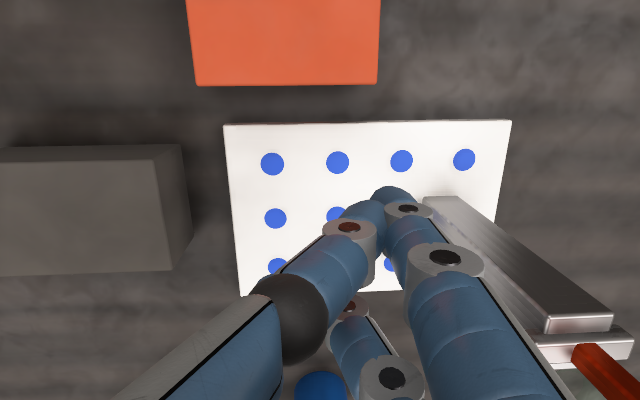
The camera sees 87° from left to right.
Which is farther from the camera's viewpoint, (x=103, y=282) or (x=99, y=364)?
(x=99, y=364)

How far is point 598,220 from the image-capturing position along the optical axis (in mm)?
309

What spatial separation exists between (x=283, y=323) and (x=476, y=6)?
0.878ft

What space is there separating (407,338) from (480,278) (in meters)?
0.299

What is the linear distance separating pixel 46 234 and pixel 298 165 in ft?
0.573

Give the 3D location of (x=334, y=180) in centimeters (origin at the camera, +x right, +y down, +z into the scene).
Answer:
(1.1, -1.5, 26.8)

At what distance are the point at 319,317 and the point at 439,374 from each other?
0.025 metres

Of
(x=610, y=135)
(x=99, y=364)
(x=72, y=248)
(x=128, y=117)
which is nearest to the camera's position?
(x=72, y=248)

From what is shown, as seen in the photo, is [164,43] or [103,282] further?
[103,282]

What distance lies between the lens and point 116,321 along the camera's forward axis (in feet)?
1.029

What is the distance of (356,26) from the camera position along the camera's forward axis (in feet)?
0.647

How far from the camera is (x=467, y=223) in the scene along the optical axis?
22.6cm

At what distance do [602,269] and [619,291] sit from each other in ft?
0.120

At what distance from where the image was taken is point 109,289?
0.302 metres

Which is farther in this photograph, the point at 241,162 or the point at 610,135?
the point at 610,135

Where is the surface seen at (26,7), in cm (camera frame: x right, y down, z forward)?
(-19.5, -12.8, 22.6)

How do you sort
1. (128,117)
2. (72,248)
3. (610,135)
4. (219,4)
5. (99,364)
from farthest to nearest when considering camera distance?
(99,364), (610,135), (128,117), (72,248), (219,4)

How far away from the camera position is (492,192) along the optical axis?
28.0cm

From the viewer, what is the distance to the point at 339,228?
99 millimetres

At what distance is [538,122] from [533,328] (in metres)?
0.193

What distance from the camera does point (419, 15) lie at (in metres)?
0.242

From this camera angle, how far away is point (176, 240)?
247 millimetres

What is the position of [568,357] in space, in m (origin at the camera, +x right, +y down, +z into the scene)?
(0.102, 0.065, 0.140)
